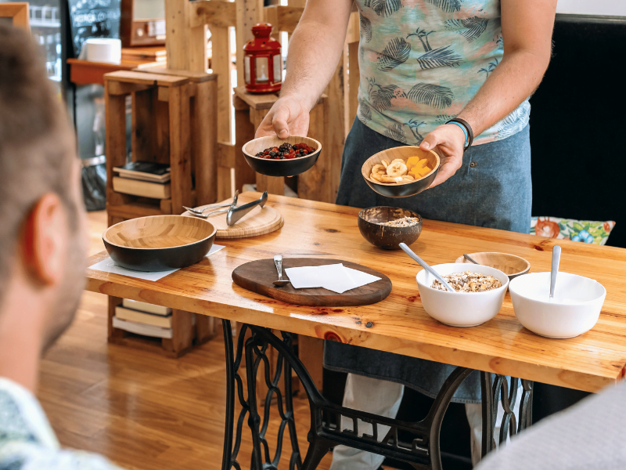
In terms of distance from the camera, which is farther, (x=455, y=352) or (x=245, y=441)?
(x=245, y=441)

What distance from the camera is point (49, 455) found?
63cm

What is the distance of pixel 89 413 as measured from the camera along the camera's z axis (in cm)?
281

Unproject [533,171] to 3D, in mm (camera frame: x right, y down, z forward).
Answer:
(823, -238, 2996)

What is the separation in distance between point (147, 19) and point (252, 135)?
2.17 metres

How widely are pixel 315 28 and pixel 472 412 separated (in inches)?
43.0

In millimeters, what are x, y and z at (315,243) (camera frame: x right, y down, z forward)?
(7, 19, 1867)

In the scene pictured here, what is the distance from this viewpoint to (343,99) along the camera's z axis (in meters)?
3.02

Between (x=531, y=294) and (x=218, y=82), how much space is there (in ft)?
6.65

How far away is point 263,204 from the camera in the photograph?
2.05 m

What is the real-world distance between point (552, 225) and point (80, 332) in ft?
6.53

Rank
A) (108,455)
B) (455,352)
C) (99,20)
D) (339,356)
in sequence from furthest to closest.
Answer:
(99,20) > (108,455) > (339,356) > (455,352)

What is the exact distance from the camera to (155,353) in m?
3.27

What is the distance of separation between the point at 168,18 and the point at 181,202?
73 centimetres

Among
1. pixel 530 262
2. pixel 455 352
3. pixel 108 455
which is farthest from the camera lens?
pixel 108 455

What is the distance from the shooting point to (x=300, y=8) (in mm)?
2985

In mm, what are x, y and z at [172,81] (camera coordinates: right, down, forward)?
(-522, -569, 3019)

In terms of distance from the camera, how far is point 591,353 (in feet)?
4.34

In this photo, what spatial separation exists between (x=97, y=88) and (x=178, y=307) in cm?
368

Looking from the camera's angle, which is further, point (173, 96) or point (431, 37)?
point (173, 96)

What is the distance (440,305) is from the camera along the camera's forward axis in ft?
4.64

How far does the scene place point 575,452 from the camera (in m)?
0.69

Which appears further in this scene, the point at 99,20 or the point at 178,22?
the point at 99,20
